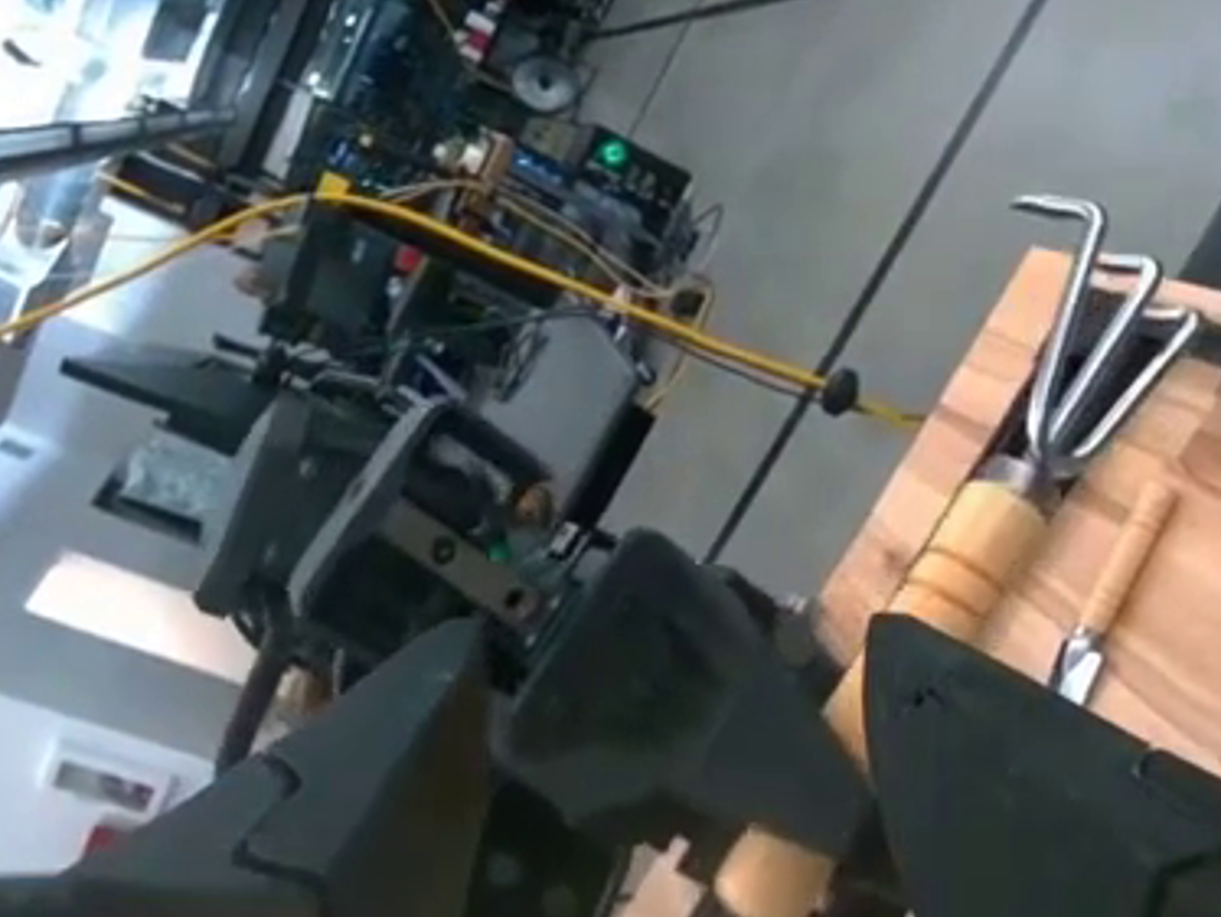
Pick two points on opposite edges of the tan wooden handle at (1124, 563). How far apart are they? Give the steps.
True size ≈ 9.4 cm
Edges: (1092, 629), (1165, 483)
Size in the image = sqrt((1165 - 1092)^2 + (629 - 483)^2) = 163 px
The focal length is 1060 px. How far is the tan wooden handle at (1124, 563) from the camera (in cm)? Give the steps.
Distance from the camera = focal length * true size / size in the image = 1060 * 9.4 / 163 = 61.1 cm
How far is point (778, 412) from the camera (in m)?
2.982
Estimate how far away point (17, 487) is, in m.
5.702
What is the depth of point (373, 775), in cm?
6.9
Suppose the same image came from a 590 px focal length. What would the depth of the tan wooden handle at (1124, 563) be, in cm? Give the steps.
Distance from the camera = focal length * true size / size in the image = 590 * 9.4 / 163 = 34.0 cm
